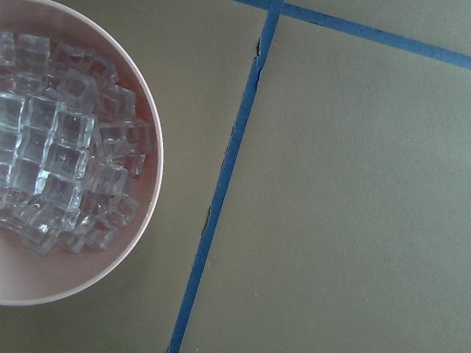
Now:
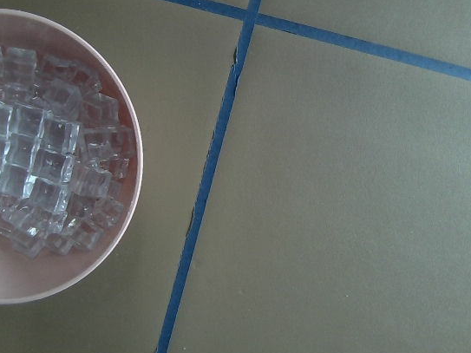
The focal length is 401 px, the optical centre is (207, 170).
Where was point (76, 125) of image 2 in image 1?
[91, 118]
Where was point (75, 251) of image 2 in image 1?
[87, 250]
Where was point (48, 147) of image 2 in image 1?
[61, 141]
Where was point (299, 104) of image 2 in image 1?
[324, 100]
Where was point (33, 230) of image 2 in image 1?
[44, 227]
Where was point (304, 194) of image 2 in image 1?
[326, 195]
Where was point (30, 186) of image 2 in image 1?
[42, 182]
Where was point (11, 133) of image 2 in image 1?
[23, 125]
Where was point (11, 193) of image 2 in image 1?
[22, 189]
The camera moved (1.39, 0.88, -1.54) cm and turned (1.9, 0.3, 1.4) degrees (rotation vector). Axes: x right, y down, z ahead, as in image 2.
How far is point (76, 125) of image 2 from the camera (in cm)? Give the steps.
Same point in image 1: (91, 118)
Lens distortion: small
Corrected for the turn = (91, 118) rotated by (-1.9, -0.3, -1.4) degrees = (88, 134)
Shift in x = 88 − 76 = 12 px
Pixels from centre = 88 − 207 = -119 px
Depth = (focal length × move right − pixels from centre × move ahead) ÷ shift = (401 × 1.39 − (-119) × (-1.54)) ÷ 12 = (557.39 − 183.26) ÷ 12 = 374.13 ÷ 12 = 31.2 cm
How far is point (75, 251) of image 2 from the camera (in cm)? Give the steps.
Same point in image 1: (87, 250)
Lens distortion: small
Corrected for the turn = (87, 250) rotated by (-1.9, -0.3, -1.4) degrees = (86, 267)
Shift in y = 267 − 251 = 16 px
Pixels from centre = 267 − 170 = 97 px
Depth = (focal length × move down − pixels from centre × move ahead) ÷ shift = (401 × 0.88 − 97 × (-1.54)) ÷ 16 = (352.88 − (-149.38)) ÷ 16 = 502.26 ÷ 16 = 31.4 cm
